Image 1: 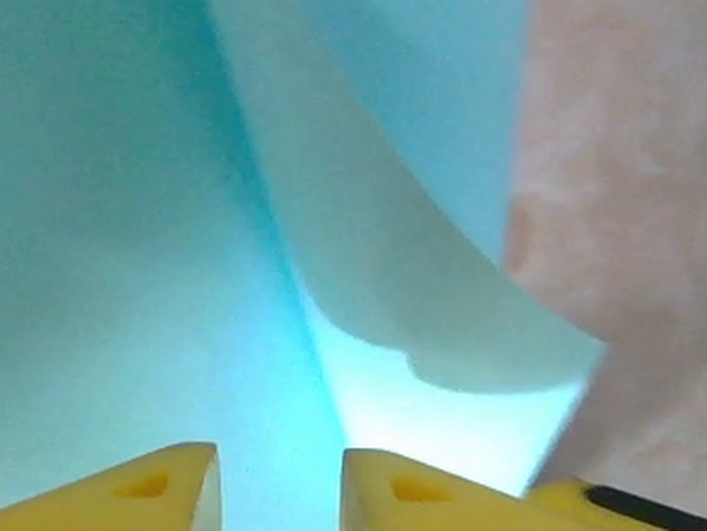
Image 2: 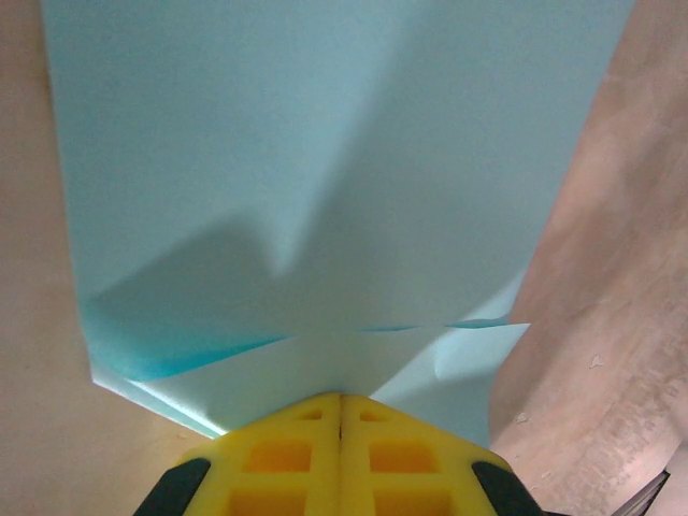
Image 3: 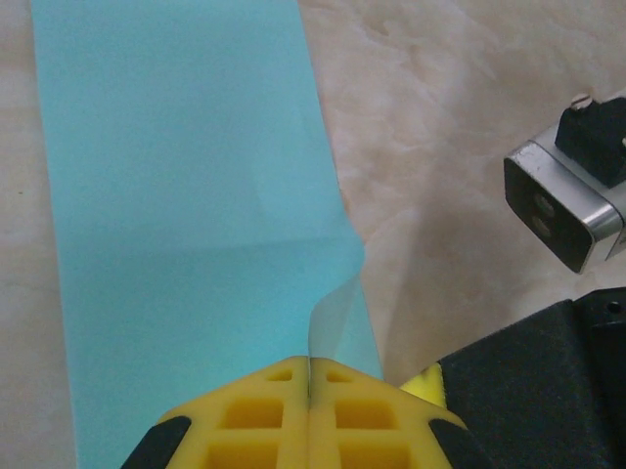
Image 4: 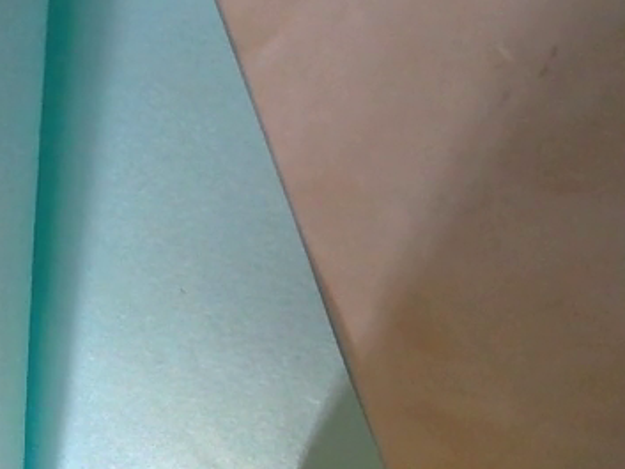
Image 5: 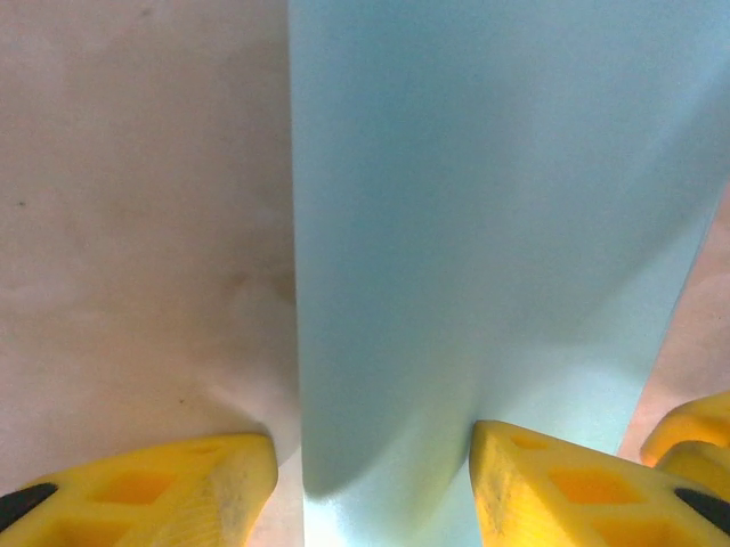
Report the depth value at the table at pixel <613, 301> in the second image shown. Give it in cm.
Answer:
approx. 16.9cm
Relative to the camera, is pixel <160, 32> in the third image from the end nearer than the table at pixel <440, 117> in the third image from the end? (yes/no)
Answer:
yes
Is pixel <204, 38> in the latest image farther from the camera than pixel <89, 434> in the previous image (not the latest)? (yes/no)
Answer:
no
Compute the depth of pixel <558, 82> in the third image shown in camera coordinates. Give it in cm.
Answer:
approx. 23.3cm
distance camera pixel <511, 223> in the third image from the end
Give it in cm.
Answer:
approx. 18.5cm
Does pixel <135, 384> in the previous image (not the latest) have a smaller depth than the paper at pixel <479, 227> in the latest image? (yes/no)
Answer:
no
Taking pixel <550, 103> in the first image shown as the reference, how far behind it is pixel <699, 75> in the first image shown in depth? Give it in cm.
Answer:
approx. 3.3cm
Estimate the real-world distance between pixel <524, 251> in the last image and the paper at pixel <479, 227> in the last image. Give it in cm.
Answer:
approx. 1.0cm
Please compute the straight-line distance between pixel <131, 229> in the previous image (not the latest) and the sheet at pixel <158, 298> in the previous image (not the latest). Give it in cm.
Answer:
approx. 0.9cm
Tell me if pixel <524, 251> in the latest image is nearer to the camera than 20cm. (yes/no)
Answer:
yes
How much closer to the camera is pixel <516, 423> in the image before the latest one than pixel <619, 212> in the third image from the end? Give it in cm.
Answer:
4.5cm
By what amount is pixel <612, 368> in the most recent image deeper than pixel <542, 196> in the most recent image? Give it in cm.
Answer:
approx. 2.6cm
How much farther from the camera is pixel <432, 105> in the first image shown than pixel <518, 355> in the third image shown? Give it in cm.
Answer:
4.2cm
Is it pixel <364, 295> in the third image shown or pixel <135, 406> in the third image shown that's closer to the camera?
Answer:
pixel <135, 406> in the third image shown
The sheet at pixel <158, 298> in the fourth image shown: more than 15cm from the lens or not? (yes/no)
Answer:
no
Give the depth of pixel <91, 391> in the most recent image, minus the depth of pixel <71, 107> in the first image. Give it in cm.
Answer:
-3.1cm
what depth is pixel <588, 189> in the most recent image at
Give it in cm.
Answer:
approx. 7.1cm
